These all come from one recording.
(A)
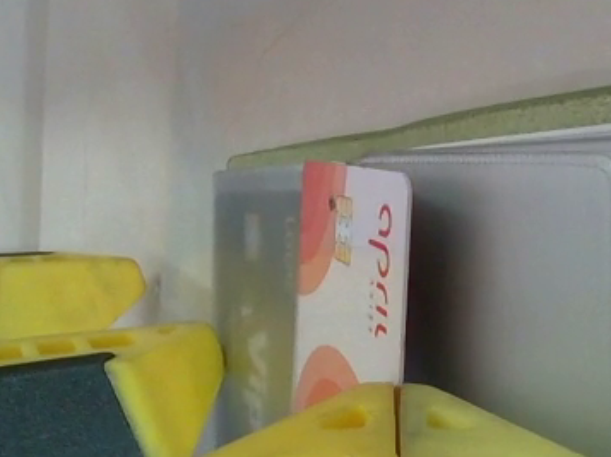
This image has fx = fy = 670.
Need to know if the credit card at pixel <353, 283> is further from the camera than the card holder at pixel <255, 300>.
No
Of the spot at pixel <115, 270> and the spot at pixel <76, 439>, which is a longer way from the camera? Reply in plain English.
the spot at pixel <115, 270>
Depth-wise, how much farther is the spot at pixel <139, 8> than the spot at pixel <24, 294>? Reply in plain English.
0.055 meters more distance.
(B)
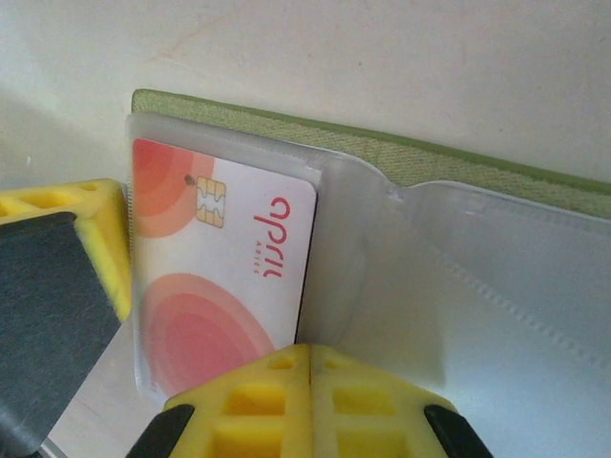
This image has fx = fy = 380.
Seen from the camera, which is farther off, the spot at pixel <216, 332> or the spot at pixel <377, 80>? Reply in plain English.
The spot at pixel <216, 332> is the farther one.
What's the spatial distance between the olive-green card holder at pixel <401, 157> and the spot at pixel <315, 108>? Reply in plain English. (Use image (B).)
Close to 0.022 meters.
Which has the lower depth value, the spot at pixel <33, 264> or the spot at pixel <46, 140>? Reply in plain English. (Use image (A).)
It's the spot at pixel <33, 264>.
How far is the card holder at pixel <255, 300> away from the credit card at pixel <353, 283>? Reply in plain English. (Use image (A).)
Close to 0.056 meters.
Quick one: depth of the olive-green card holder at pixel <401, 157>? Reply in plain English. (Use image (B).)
0.075 meters from the camera.
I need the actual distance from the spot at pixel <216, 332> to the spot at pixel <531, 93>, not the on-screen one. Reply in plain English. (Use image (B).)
About 0.094 meters.
